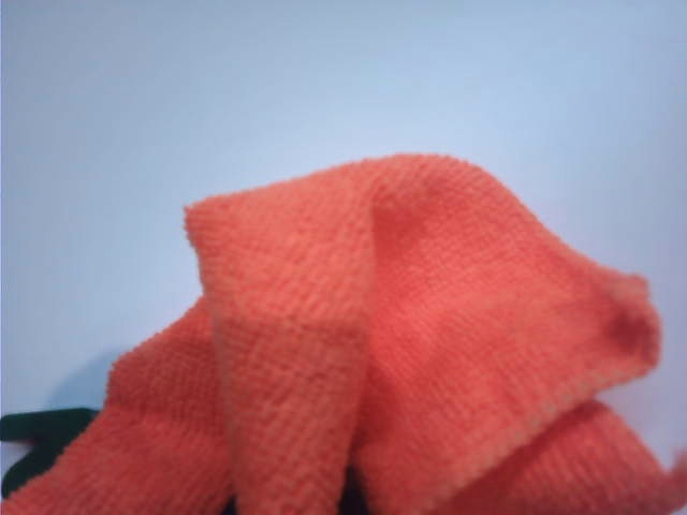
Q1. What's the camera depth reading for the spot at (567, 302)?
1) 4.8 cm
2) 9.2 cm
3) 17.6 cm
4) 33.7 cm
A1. 2) 9.2 cm

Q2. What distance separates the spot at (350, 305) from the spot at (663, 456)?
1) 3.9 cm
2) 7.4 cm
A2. 2) 7.4 cm

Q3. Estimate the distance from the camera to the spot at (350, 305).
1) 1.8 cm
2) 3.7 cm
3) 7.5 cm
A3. 3) 7.5 cm

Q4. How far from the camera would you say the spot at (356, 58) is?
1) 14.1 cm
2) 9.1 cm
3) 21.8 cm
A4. 1) 14.1 cm

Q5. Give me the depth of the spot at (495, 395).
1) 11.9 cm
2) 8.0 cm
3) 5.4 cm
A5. 2) 8.0 cm

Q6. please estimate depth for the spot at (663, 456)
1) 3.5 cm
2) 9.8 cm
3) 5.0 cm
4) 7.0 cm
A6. 2) 9.8 cm

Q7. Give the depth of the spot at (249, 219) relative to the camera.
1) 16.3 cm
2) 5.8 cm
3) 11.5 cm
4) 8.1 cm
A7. 4) 8.1 cm

